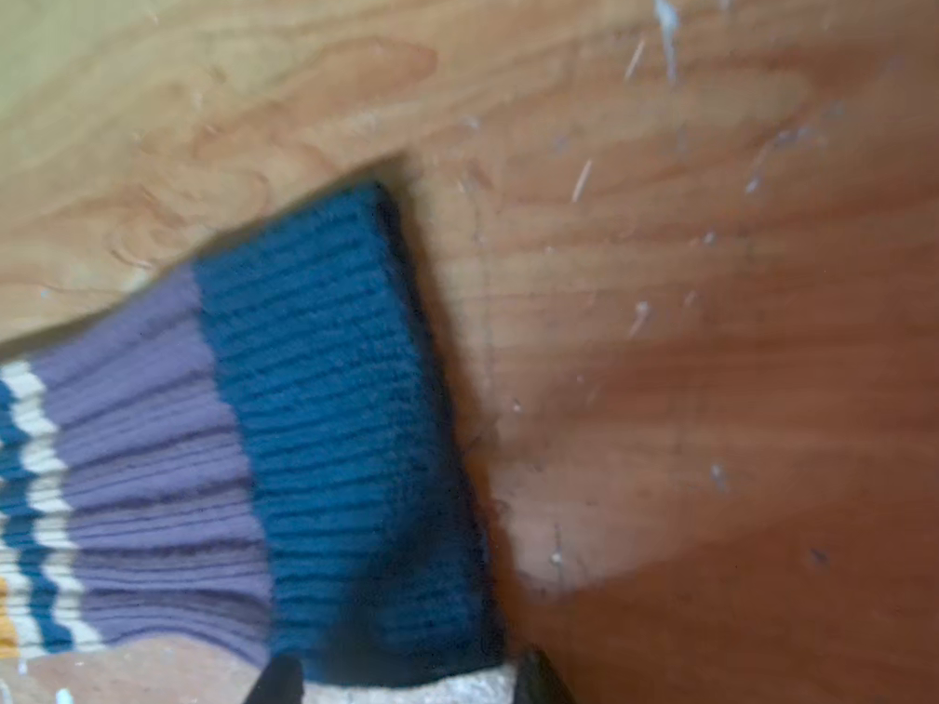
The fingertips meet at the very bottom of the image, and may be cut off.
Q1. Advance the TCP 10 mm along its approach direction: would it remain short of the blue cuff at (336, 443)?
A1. yes

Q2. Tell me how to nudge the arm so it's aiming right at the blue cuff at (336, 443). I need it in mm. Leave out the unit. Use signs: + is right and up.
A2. -13, 25

